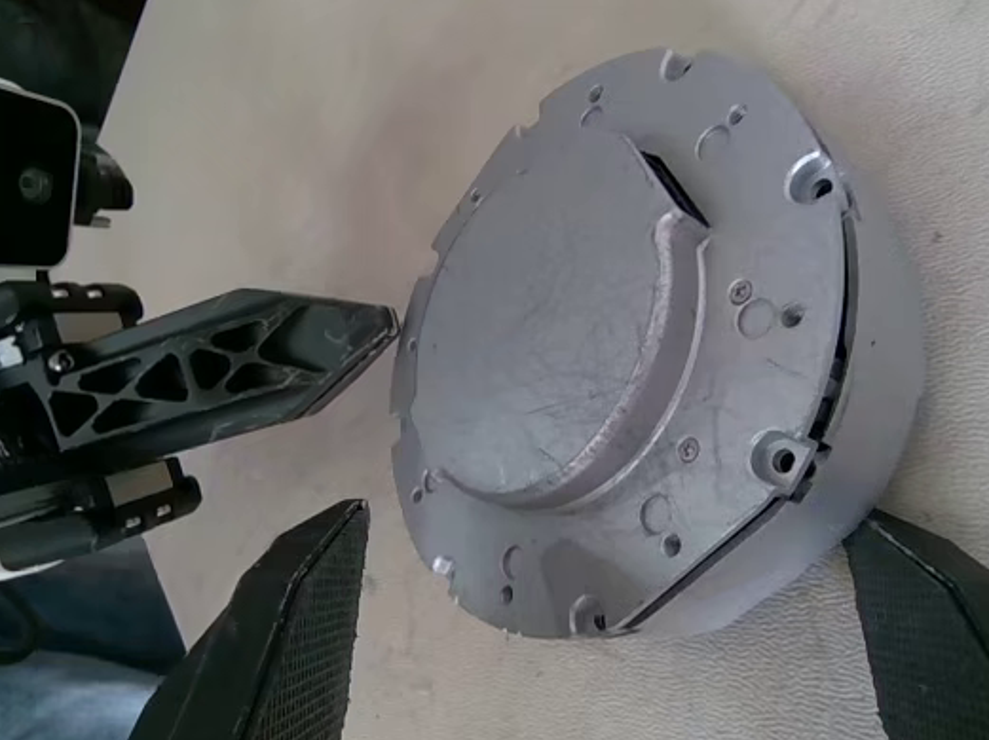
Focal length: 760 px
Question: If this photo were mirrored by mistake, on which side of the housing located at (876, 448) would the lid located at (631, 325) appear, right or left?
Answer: Right

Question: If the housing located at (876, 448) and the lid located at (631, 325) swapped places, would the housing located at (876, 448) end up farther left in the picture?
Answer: Yes

